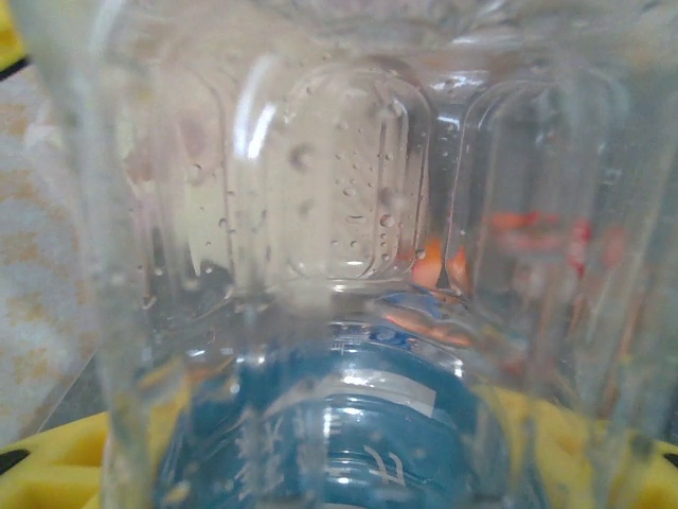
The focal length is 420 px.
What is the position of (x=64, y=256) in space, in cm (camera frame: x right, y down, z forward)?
(-46.0, 0.8, 67.6)

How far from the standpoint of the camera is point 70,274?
685mm

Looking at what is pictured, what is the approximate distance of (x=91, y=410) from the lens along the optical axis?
56.7cm

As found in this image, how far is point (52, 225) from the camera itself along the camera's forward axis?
2.160 ft

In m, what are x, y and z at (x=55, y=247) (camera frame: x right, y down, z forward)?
(-0.467, -0.006, 0.665)

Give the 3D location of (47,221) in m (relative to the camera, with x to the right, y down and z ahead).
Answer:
(-0.472, -0.048, 0.653)

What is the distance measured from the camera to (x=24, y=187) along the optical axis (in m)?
0.625

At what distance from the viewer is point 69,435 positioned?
0.066 metres

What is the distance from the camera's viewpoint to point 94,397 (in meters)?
0.582

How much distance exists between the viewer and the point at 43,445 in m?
0.063

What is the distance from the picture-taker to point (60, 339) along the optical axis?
26.86 inches

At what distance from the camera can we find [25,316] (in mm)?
641
